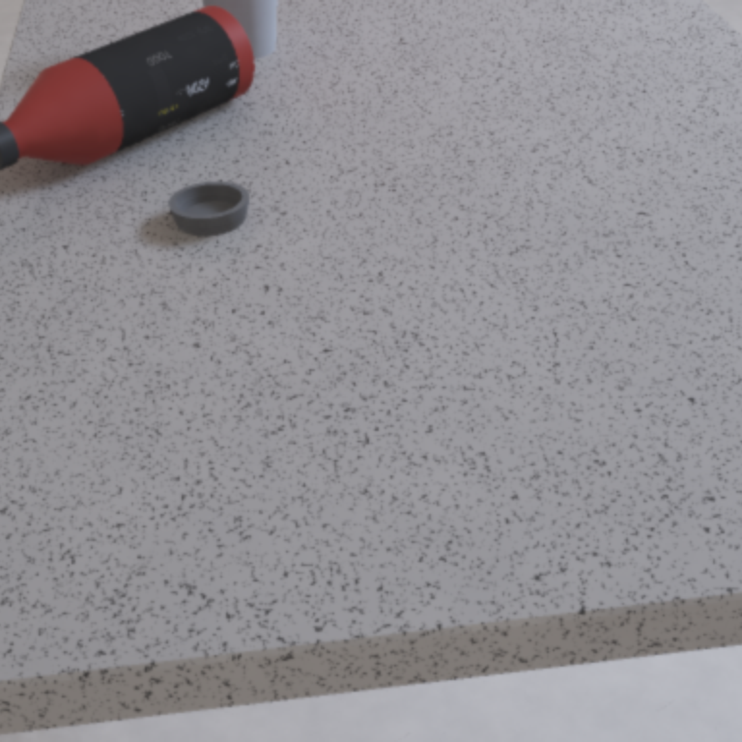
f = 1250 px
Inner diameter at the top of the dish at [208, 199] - 0.042 m
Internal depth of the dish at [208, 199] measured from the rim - 0.011 m
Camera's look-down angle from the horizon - 35°
